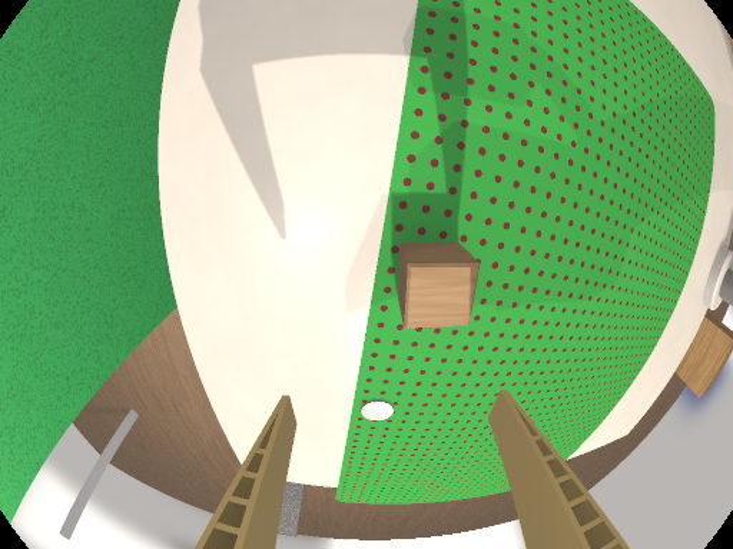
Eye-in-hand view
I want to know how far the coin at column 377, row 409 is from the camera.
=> approximately 18.6 cm
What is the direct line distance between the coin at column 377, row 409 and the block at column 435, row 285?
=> approximately 12.4 cm
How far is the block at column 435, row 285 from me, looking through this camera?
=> approximately 11.2 cm
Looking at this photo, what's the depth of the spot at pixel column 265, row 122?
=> approximately 11.2 cm
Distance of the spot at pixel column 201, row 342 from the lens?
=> approximately 16.7 cm
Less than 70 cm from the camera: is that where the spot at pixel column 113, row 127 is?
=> yes
